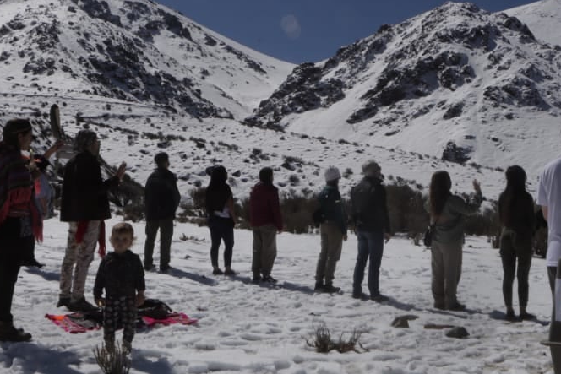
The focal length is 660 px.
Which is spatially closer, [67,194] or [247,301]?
[67,194]

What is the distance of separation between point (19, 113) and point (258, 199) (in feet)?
148

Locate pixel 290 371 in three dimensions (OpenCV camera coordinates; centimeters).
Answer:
(10, 148, 546)

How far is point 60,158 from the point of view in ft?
101

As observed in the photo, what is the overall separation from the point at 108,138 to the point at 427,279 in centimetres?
3009

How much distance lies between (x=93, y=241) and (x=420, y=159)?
116 feet

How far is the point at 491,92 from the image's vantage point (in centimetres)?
7580

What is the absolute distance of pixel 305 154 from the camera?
38106 millimetres

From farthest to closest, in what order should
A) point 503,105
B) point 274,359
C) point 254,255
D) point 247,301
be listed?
point 503,105 → point 254,255 → point 247,301 → point 274,359

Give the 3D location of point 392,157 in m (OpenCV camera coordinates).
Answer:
(6.94, -1.81, 40.35)

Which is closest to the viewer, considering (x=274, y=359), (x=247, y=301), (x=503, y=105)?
(x=274, y=359)

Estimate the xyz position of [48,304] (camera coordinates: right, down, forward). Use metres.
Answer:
(-2.58, 1.31, 8.02)

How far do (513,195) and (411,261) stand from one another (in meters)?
5.75

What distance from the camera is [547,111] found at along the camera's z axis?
70.2 meters

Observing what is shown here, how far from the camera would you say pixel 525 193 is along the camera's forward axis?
8.06m

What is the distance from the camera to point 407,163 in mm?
38587

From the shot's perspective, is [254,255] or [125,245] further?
[254,255]

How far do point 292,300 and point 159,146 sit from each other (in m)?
29.3

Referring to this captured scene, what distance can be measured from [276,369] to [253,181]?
25.2 m

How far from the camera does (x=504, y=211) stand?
8022 mm

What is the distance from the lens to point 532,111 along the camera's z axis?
230 feet

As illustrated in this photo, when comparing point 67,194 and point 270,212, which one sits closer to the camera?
point 67,194

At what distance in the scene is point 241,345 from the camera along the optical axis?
651 centimetres
